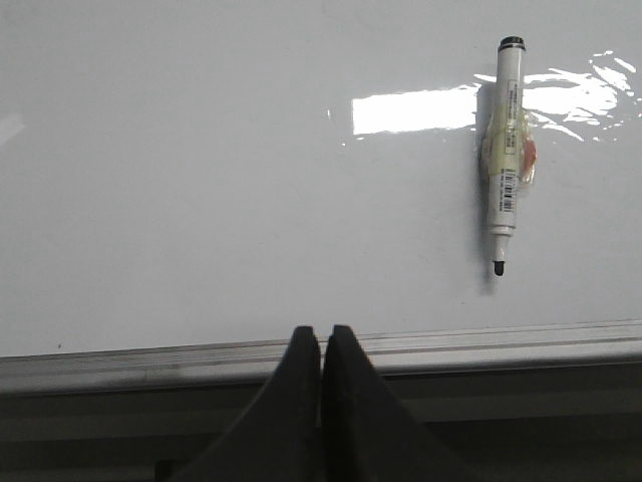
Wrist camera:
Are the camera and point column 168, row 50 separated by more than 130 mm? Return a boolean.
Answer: True
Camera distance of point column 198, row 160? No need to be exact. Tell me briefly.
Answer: Close to 298 mm.
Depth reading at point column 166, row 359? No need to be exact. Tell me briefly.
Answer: 265 mm from the camera.
